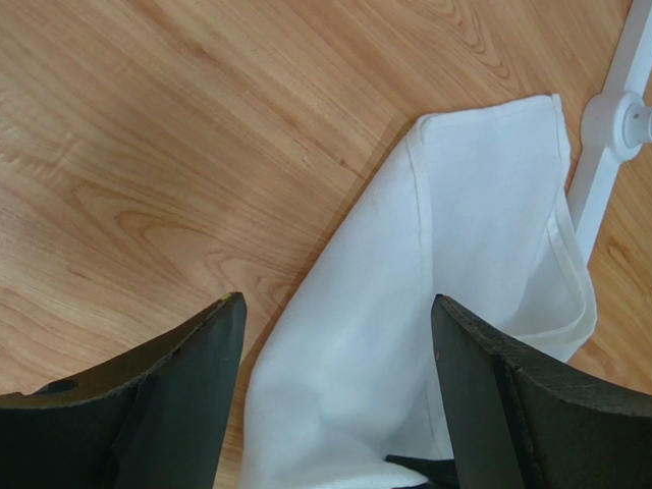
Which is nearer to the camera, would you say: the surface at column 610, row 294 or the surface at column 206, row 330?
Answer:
Weighing the surface at column 610, row 294 against the surface at column 206, row 330 for camera distance, the nearer is the surface at column 206, row 330.
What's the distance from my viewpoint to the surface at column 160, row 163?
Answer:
The estimated depth of the surface at column 160, row 163 from the camera is 20.4 cm.
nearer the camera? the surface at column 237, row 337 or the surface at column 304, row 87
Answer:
Out of the surface at column 237, row 337 and the surface at column 304, row 87, closest to the camera is the surface at column 237, row 337.
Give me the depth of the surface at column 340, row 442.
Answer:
The surface at column 340, row 442 lies at roughly 25.3 cm from the camera.
